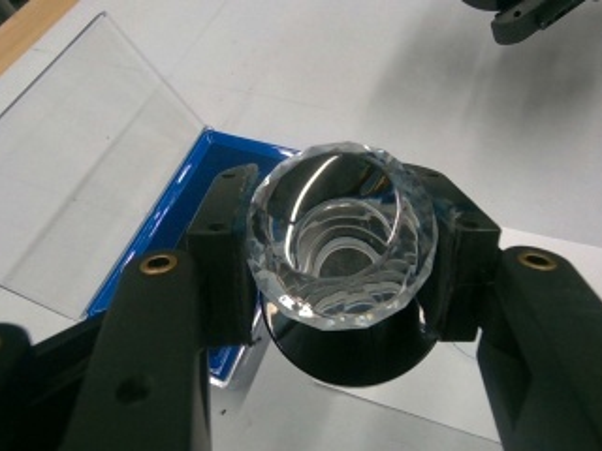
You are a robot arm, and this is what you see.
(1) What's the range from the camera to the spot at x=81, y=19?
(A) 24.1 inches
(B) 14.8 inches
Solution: (B) 14.8 inches
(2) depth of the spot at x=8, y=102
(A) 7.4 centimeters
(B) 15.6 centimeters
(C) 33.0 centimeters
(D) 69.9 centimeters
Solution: (C) 33.0 centimeters
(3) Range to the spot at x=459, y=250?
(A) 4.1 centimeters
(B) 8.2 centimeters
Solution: (B) 8.2 centimeters
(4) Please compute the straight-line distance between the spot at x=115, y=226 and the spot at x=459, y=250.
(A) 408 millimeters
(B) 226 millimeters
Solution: (B) 226 millimeters
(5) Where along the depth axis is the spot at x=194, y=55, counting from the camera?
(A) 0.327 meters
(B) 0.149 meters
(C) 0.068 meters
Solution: (A) 0.327 meters
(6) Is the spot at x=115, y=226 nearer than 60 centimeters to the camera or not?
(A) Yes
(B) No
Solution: (A) Yes
